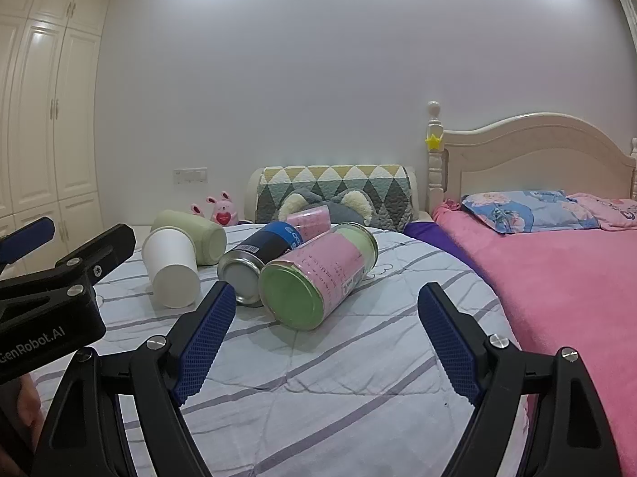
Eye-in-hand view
Question: If the white paper cup at pixel (168, 249) and the green-lidded jar at pixel (308, 281) swapped places, which one would move leftward in the picture, the green-lidded jar at pixel (308, 281) or the white paper cup at pixel (168, 249)?
Answer: the green-lidded jar

Question: If the arm must stay on the far side of the green-lidded jar at pixel (308, 281) from the white paper cup at pixel (168, 249), which side of the green-lidded jar at pixel (308, 281) should it be on, left or right?
Answer: right

